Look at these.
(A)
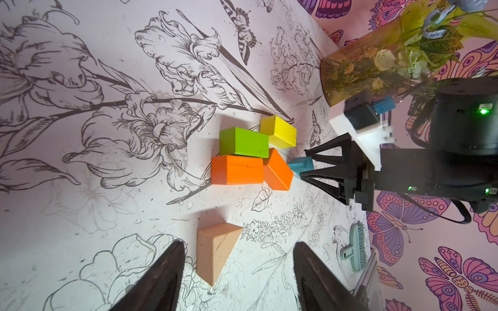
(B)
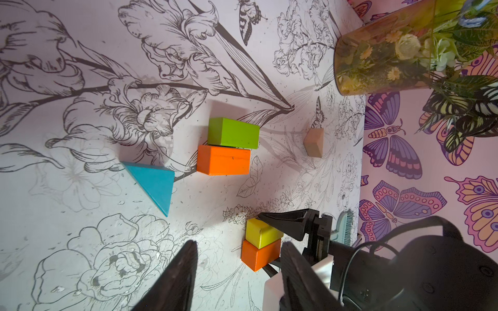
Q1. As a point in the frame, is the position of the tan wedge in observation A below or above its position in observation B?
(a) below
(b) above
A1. a

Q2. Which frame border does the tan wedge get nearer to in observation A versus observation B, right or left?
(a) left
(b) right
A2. a

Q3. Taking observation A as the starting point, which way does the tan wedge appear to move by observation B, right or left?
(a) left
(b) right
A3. b

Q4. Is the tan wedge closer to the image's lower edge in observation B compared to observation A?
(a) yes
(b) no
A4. b

